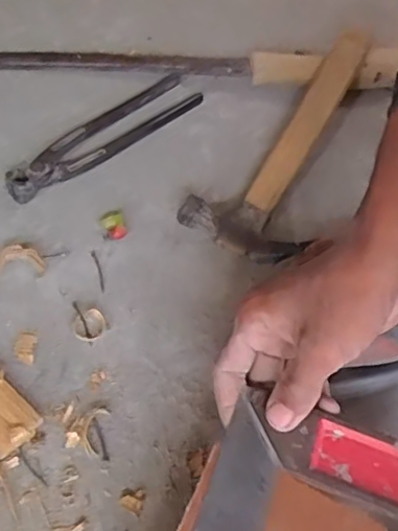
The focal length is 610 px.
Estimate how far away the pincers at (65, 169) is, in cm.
51.7
